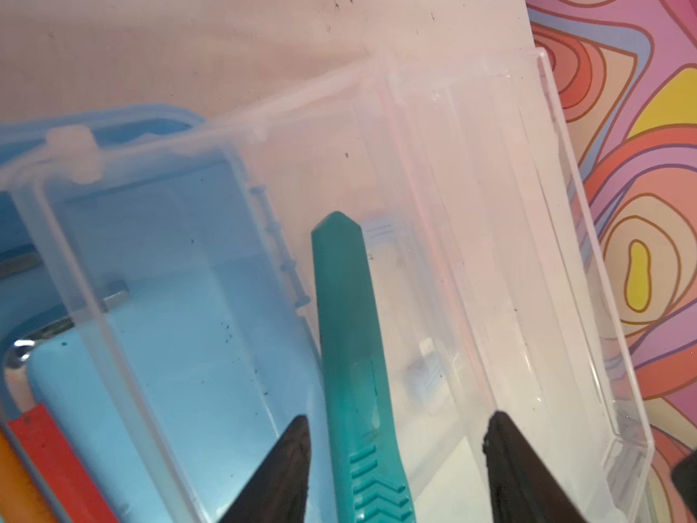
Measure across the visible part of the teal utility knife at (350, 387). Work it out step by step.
True span ≈ 2.6 cm
Opposite edges: (324, 390), (388, 383)
Span in the image = √((388 − 324)² + (390 − 383)²) = 64 px
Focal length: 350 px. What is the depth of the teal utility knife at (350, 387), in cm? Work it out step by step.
Depth = focal length × true span ÷ span in the image = 350 × 2.6 ÷ 64 = 14.2 cm
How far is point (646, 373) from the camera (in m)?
0.507
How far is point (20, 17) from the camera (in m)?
0.153
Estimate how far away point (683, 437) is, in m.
0.489
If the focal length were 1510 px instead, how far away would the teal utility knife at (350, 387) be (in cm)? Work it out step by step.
Depth = focal length × true span ÷ span in the image = 1510 × 2.6 ÷ 64 = 61.3 cm
